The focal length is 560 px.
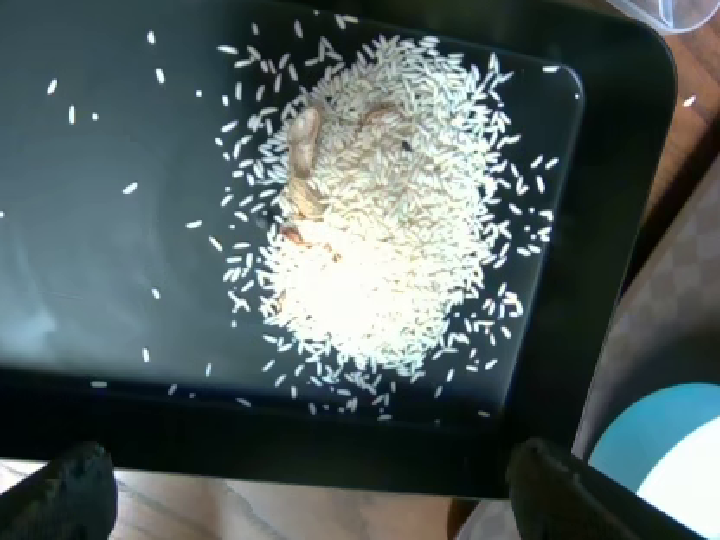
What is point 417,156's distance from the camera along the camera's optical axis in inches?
9.09

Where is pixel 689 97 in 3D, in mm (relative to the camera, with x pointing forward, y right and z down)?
(256, 142, -75)

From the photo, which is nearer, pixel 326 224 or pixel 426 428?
pixel 326 224

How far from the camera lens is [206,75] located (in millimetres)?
208

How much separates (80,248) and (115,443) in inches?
3.04

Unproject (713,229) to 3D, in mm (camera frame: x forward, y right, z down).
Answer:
(271, 161, -19)

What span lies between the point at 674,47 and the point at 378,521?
0.251 meters

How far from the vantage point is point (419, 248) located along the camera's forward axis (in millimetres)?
240

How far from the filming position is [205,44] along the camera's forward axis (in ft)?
0.675

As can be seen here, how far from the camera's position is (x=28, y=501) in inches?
2.73

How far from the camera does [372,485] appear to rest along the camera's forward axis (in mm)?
219

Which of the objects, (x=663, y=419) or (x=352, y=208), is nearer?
(x=352, y=208)

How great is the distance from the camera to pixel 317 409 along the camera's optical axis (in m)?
0.250

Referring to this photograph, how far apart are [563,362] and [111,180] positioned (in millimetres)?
198

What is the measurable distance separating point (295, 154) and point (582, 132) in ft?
0.399

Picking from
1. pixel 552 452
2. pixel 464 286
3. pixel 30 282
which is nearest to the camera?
pixel 552 452

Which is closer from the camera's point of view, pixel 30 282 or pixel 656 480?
pixel 30 282

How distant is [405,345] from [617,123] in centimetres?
12.3

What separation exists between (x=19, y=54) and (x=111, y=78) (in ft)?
0.108

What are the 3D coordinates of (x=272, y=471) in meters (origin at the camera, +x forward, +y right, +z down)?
(0.213, -0.034, 0.077)

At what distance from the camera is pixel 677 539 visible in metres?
0.064

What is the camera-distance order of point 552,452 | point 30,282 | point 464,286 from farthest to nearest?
point 464,286, point 30,282, point 552,452

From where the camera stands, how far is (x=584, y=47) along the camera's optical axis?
221 millimetres
